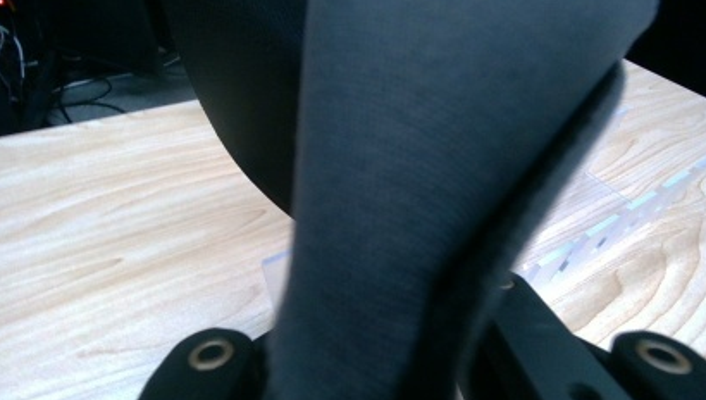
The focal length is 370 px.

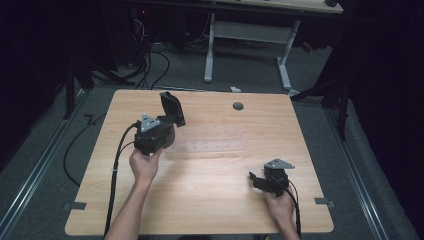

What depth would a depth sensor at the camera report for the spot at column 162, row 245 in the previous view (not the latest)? Roughly 0.255 meters.
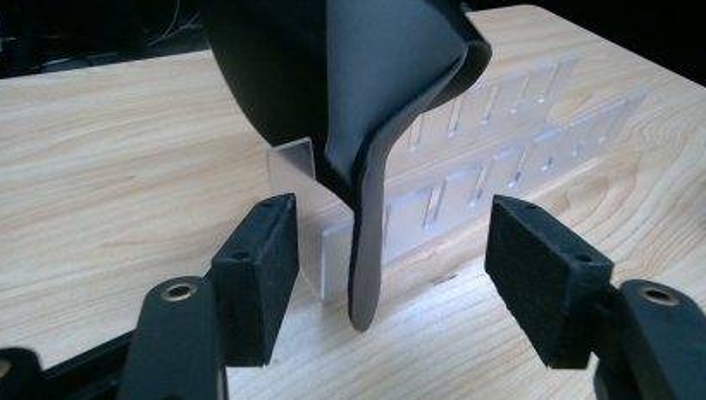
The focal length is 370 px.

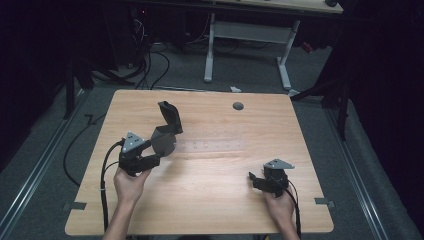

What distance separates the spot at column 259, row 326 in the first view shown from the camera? 0.218 meters from the camera.
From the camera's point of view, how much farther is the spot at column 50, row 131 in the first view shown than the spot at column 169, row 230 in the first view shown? 0.071 meters.
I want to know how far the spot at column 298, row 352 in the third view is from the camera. I'd estimate 0.199 meters.
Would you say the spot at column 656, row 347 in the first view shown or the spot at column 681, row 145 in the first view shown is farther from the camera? Farther: the spot at column 681, row 145 in the first view shown
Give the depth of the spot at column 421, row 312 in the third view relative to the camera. The camera is 0.220 meters from the spot at column 421, row 312 in the third view.
